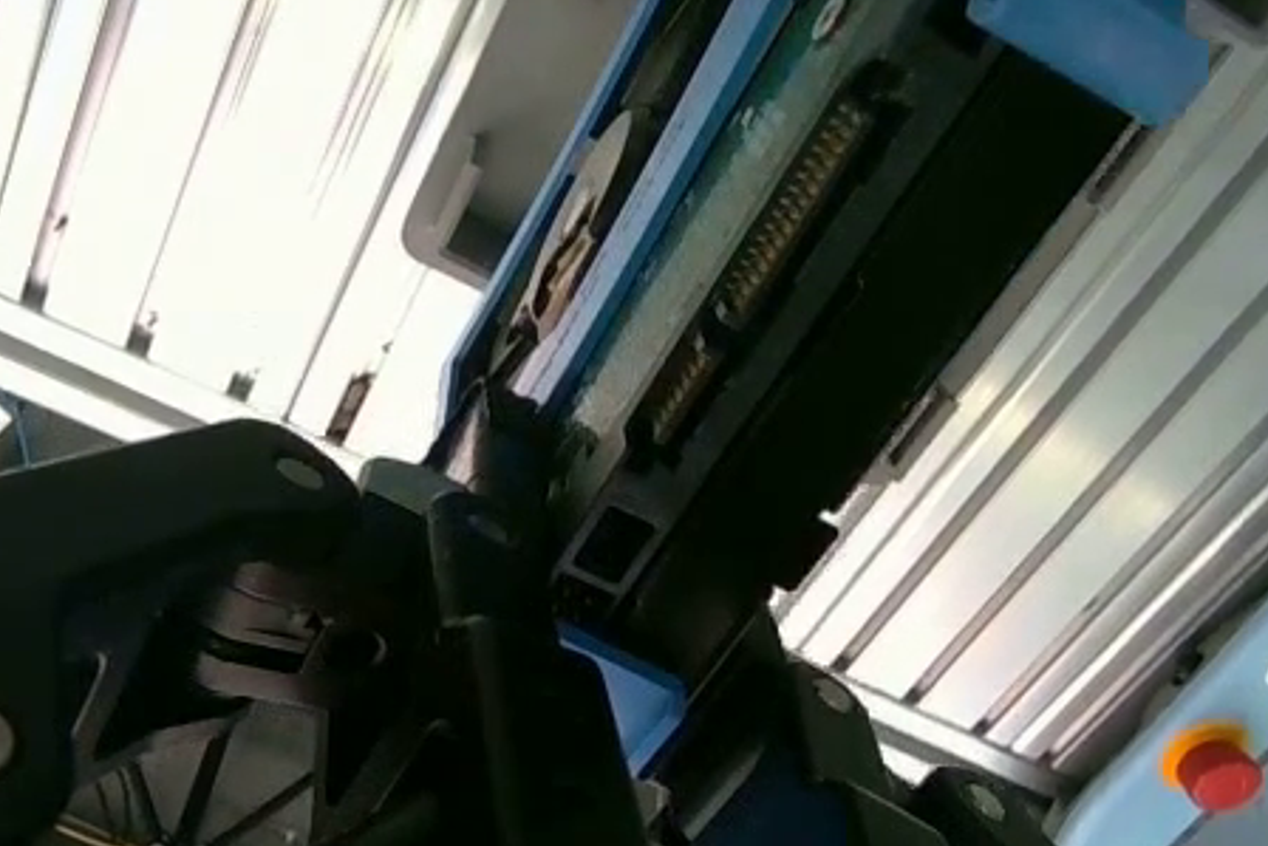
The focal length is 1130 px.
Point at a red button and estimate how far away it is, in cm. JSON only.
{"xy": [1218, 773], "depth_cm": 45.4}
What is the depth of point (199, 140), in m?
0.38
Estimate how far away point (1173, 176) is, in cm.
38.4
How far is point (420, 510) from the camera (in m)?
0.12
